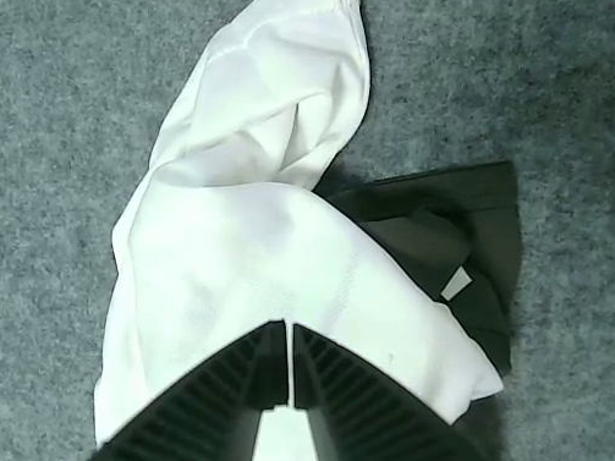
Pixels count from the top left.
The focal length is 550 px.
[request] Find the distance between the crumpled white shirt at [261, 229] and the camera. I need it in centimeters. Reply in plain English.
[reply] I'd estimate 21.5 centimeters.
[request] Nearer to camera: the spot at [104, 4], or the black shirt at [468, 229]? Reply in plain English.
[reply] The closer one is the black shirt at [468, 229].
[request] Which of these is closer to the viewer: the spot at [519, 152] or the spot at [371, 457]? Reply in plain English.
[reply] That would be the spot at [371, 457].
